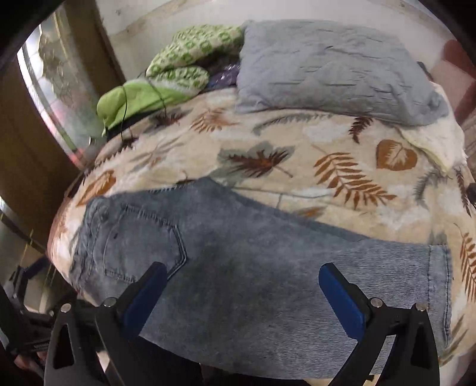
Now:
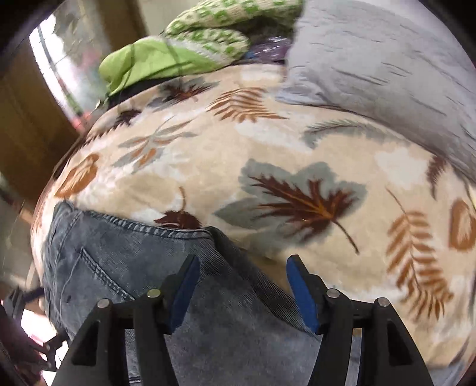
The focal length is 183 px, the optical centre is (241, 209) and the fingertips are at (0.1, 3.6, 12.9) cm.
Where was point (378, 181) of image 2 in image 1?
[305, 142]
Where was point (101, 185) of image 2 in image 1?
[124, 184]
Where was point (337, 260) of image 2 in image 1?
[277, 181]
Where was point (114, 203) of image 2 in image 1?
[140, 187]
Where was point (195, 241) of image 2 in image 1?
[198, 183]
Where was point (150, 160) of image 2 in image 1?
[159, 162]
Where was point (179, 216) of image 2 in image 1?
[185, 181]
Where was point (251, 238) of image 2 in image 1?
[227, 180]
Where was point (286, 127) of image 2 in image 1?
[241, 128]
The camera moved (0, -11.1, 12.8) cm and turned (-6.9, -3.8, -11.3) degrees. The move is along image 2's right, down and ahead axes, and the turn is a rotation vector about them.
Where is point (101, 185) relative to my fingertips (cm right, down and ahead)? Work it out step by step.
In image 1: (124, 184)
Lens distortion: too large to triangulate
Depth by eye: about 23.3 cm
Right of the camera: about -23.0 cm
Down from the camera: about -3.9 cm
Offset = (right, down, depth) - fingertips = (-23.0, -3.9, 23.3) - (0.1, 3.6, 12.9) = (-23.1, -7.5, 10.4) cm
Between the fingers? no
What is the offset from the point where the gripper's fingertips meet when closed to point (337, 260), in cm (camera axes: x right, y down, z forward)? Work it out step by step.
In image 1: (277, 181)
Lens distortion: too large to triangulate
Depth by eye: about 15.0 cm
Right of the camera: about 9.0 cm
Down from the camera: about 4.8 cm
Offset = (right, down, depth) - fingertips = (9.0, 4.8, 15.0) - (0.1, 3.6, 12.9) = (8.9, 1.2, 2.1) cm
Between the fingers? no
